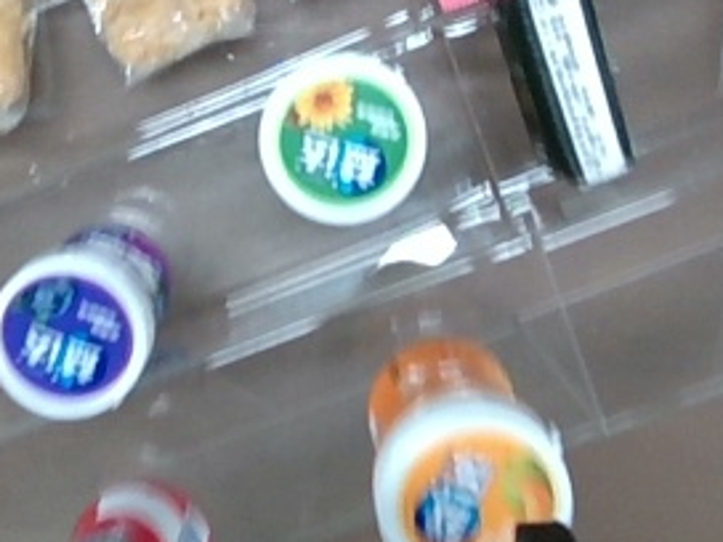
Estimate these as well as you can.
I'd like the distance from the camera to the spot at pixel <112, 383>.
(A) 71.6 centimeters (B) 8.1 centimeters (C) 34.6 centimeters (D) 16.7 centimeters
(C)
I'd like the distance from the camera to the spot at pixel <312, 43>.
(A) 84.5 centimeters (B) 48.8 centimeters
(B)
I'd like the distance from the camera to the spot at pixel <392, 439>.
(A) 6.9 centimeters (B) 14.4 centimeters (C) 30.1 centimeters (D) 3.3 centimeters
(C)
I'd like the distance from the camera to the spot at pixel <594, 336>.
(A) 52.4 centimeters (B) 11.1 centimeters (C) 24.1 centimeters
(A)
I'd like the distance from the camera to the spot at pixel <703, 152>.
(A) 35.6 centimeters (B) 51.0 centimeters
(B)
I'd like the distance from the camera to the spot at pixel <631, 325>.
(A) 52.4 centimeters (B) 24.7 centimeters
(A)
